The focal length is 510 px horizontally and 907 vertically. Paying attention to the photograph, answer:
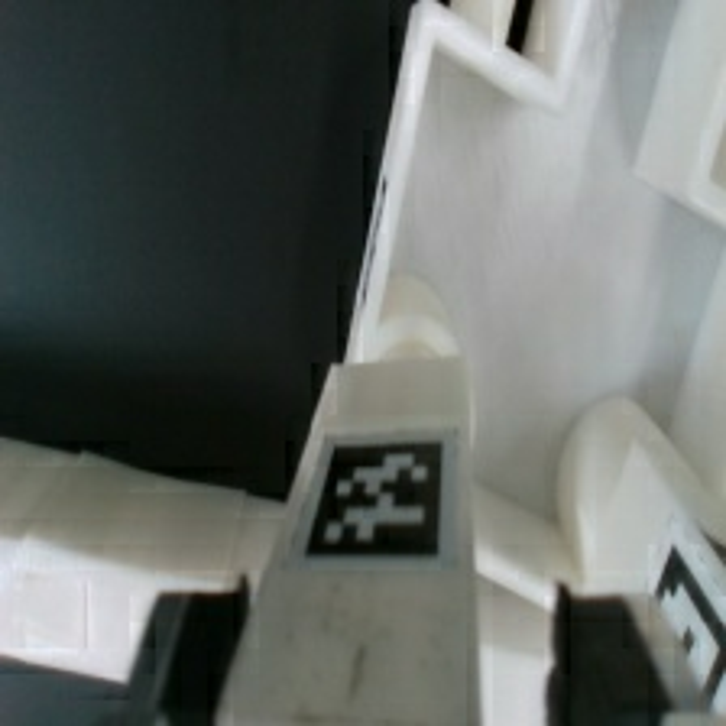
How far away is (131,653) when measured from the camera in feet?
0.455

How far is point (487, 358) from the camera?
156 millimetres

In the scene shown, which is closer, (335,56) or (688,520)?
(688,520)

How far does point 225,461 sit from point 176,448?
0.050 ft

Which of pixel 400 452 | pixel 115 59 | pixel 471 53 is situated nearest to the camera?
pixel 400 452

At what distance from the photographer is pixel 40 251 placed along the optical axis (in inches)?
5.91

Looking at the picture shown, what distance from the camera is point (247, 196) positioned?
0.148 m

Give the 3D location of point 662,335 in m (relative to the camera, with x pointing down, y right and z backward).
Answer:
(-0.004, 0.089, -0.156)

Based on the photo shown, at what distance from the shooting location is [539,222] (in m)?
0.149

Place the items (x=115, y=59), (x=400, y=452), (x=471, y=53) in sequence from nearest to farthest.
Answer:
(x=400, y=452)
(x=471, y=53)
(x=115, y=59)

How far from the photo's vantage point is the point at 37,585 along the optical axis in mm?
135

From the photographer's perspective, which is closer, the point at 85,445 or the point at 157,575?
the point at 157,575

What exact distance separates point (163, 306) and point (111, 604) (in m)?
0.049

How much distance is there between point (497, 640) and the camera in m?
0.144

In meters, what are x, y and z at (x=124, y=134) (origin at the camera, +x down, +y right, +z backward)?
(-0.035, -0.069, -0.145)

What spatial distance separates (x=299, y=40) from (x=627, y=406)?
0.114m

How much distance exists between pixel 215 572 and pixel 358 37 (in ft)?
0.299

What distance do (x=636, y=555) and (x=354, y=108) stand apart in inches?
3.80

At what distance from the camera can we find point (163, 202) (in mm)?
148

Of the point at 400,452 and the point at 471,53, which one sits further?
the point at 471,53

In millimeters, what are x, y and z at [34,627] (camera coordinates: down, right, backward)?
(41, -89, -137)

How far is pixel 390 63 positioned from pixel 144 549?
10.1cm

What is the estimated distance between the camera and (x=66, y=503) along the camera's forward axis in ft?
0.477
